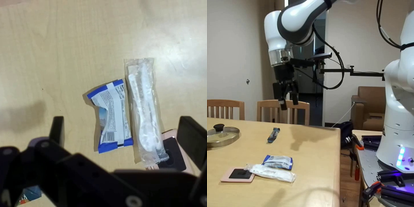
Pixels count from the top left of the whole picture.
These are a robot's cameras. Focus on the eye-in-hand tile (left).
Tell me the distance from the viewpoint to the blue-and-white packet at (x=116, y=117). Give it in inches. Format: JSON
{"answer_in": 15.4}
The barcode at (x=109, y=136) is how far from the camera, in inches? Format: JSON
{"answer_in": 15.9}
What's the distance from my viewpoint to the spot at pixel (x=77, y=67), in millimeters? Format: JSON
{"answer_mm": 394}
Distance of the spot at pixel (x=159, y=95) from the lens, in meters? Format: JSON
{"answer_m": 0.422}
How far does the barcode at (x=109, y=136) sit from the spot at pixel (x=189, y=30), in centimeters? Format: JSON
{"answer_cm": 24.5}
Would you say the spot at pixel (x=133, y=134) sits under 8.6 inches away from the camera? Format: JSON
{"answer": false}
